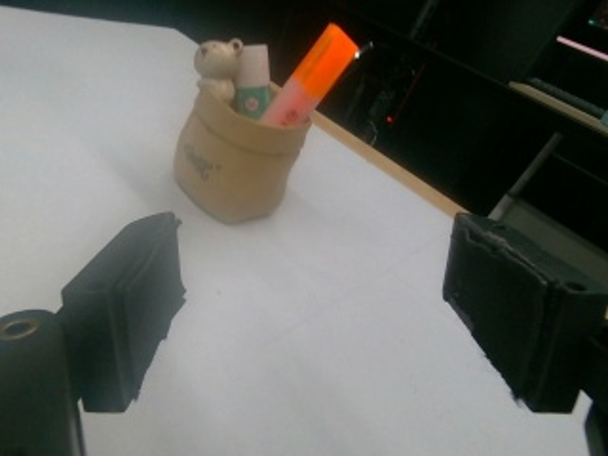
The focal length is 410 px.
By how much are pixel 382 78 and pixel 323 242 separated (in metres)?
1.86

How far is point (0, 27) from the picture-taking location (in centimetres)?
40.5

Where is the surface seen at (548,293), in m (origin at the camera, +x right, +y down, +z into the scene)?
(0.040, 0.011, 0.071)

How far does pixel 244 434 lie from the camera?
16.9cm

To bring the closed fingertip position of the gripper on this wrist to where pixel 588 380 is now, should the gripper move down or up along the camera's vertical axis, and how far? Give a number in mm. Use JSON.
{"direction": "down", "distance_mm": 19}

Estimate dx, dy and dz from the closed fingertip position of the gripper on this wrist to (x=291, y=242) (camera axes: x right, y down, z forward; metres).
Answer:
(-0.011, 0.004, 0.179)

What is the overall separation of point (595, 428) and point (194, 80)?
0.49 meters

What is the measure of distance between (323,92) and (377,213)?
0.15m

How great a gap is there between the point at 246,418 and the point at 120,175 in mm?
188

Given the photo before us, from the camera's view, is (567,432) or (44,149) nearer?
(567,432)

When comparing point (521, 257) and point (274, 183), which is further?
point (274, 183)

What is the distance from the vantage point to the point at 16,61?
14.08 inches

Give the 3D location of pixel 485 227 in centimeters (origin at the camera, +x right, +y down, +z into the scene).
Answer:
(3.9, 0.0, 9.2)

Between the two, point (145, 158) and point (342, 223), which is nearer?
point (145, 158)

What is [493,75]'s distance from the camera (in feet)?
5.21

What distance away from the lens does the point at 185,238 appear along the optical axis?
25.3cm

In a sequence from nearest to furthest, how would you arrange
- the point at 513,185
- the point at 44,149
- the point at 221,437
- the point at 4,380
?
the point at 4,380 → the point at 221,437 → the point at 44,149 → the point at 513,185

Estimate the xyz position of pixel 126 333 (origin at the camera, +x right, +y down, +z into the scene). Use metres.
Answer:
(-0.030, 0.018, 0.067)

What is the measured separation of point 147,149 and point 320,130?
23.7cm

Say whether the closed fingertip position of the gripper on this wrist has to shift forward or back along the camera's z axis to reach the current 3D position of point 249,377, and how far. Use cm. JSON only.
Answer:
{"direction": "forward", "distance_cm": 7.9}

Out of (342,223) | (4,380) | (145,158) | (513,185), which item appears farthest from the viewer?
(513,185)

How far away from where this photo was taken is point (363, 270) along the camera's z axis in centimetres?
29.7

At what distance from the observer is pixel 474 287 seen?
0.295 feet

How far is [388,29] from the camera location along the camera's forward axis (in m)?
1.16

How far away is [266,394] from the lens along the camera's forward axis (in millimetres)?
188

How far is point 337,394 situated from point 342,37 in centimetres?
20.2

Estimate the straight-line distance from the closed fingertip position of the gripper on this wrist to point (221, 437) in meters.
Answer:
0.10
